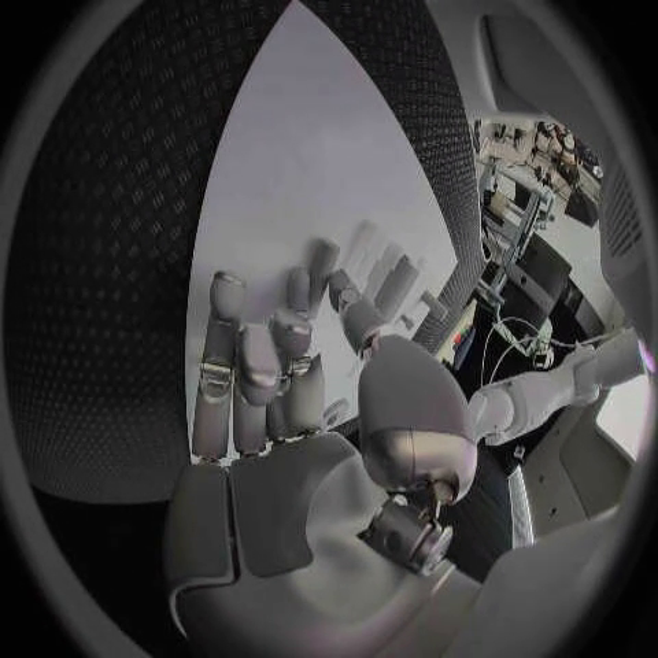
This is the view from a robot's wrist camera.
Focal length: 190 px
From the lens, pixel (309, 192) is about 10.0 centimetres away.
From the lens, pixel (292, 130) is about 7.5 centimetres away.
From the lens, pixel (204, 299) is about 10.1 centimetres away.
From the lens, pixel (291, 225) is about 10.6 centimetres away.
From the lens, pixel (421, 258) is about 20.6 centimetres away.
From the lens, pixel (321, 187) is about 10.1 centimetres away.
